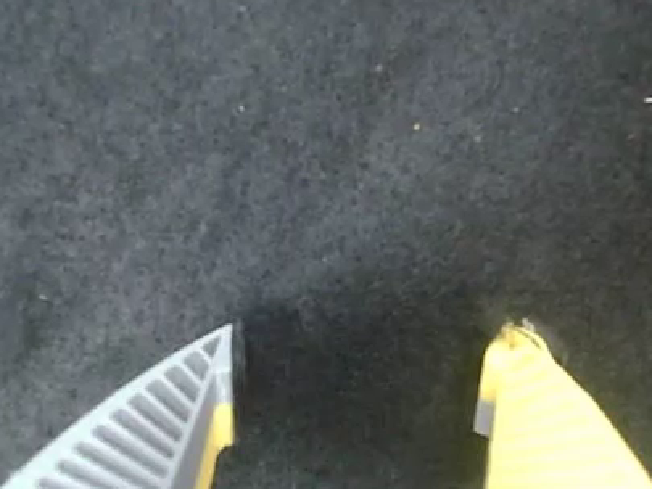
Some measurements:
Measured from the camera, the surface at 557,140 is 0.122 meters away.
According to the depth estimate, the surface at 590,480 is 0.096 meters from the camera.
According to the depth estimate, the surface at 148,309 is 0.125 meters from the camera.
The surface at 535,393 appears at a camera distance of 0.115 meters.
